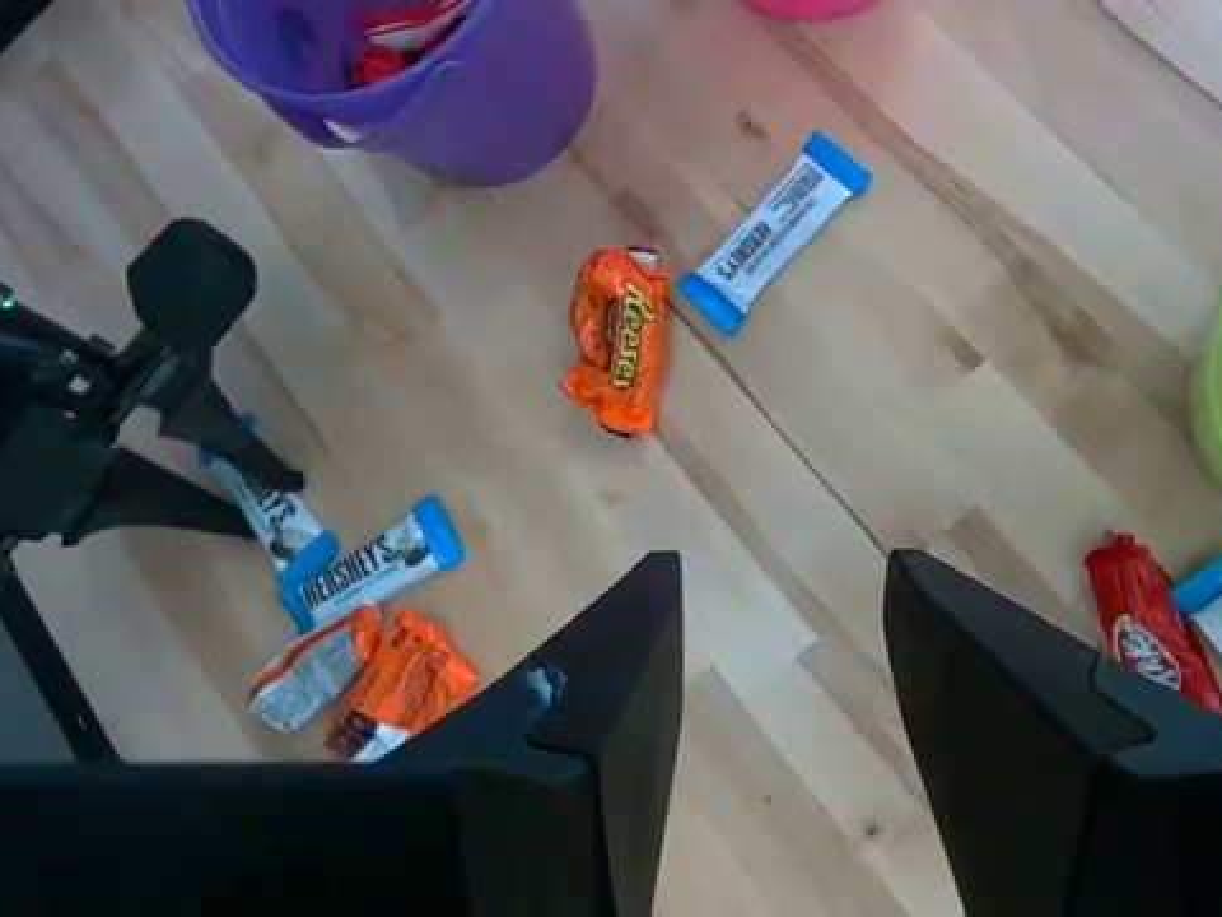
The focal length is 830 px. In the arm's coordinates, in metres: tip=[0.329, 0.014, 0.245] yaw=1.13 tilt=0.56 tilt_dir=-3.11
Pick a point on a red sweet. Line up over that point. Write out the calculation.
Red sweet: at (1157, 648)
Spot straight below the gripper: (911, 573)
Offset right in the picture ~ 0.091 m
Offset up in the picture ~ -0.028 m
Picture right, in the arm's axes = (cos(yaw), sin(yaw)) = (cos(1.13), sin(1.13)) = (0.427, 0.904)
Picture up, in the arm's axes = (-sin(yaw), cos(yaw)) = (-0.904, 0.427)
Move = offset right * picture right + offset up * picture up = 0.091 * (0.427, 0.904) + (-0.028) * (-0.904, 0.427) = (0.064, 0.070) m
New position = tip + move = (0.329, 0.014) + (0.064, 0.070) = (0.393, 0.084) m
Distance to move = sqrt(0.064**2 + 0.070**2) = 0.095 m
Lined up already (within 0.02 m)? 0.095 >= 0.02, so no
